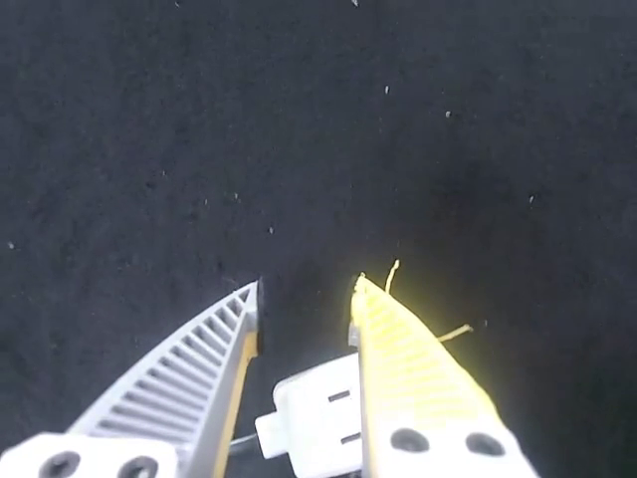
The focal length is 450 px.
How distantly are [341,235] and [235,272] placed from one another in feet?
0.135

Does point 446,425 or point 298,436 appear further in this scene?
point 298,436

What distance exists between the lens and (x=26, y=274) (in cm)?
14.8

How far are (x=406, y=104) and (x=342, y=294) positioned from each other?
0.277 feet

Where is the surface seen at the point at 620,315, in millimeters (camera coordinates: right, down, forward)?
(118, 31, 171)

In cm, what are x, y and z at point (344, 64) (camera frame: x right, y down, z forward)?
(1.6, -7.0, 18.9)

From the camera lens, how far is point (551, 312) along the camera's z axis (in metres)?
0.168

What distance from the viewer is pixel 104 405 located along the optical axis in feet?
0.258

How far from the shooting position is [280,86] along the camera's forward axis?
182mm

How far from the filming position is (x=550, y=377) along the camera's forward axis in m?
0.161

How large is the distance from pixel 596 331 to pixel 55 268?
192 mm

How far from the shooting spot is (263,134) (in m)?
0.174

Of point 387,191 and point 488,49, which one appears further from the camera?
point 488,49

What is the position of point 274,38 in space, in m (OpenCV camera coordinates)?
(-0.013, -0.080, 0.188)

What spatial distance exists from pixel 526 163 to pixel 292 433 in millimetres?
139

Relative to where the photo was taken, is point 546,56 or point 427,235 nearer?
point 427,235

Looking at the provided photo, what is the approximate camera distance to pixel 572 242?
17.8 centimetres

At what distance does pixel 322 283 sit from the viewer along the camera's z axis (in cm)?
16.1

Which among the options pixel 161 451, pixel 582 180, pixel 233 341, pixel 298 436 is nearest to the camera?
pixel 161 451

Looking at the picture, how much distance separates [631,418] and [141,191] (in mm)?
191

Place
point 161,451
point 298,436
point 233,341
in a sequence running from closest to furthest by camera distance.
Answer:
point 161,451 < point 233,341 < point 298,436

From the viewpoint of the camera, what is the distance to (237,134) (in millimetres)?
173

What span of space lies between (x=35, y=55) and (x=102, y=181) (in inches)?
2.31
